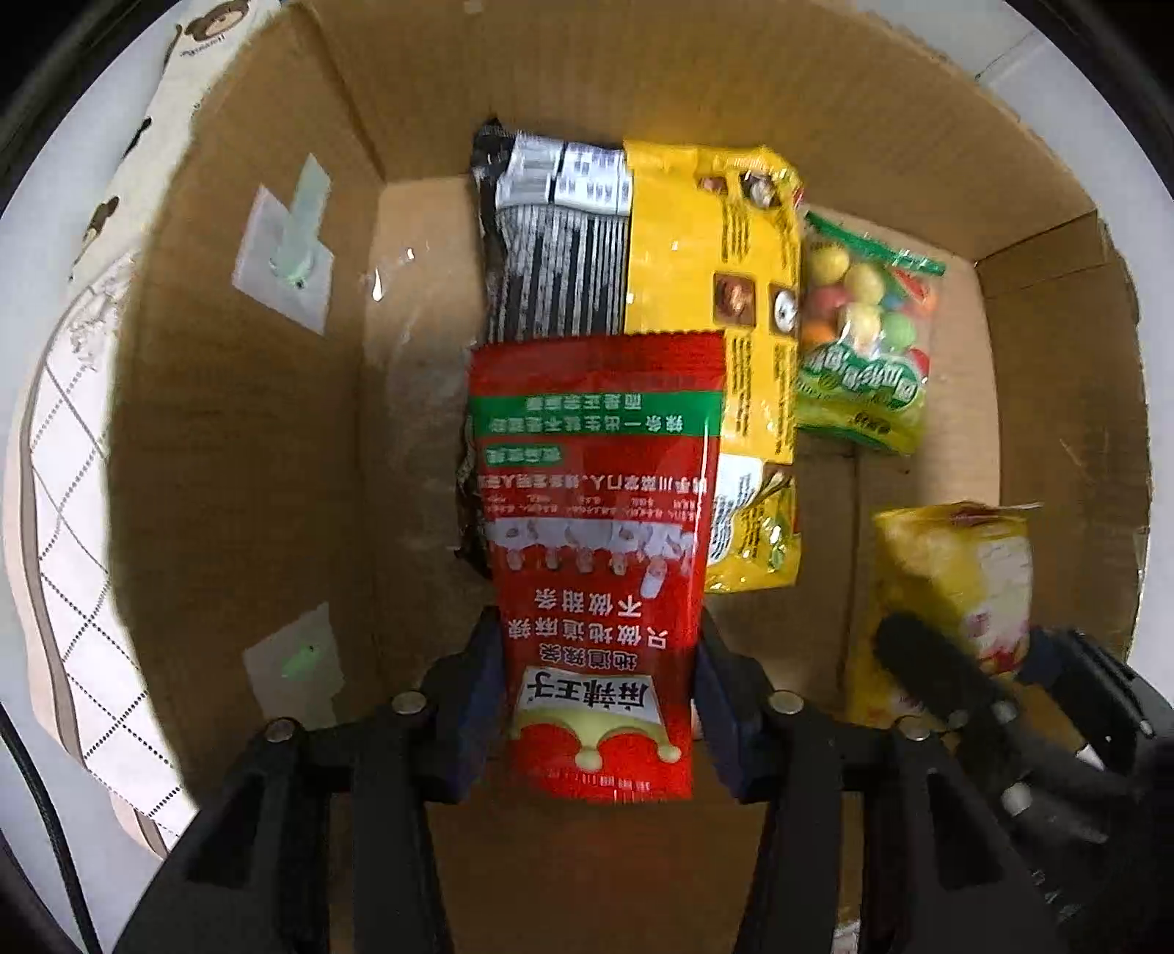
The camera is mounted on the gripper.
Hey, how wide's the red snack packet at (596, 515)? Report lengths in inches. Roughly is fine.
2 in.
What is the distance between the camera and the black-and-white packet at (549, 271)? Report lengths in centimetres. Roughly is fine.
12 cm.
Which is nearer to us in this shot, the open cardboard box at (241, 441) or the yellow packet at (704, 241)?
The open cardboard box.
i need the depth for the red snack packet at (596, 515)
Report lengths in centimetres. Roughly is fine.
9 cm.
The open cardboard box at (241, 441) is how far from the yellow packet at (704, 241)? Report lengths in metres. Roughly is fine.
0.14 m.
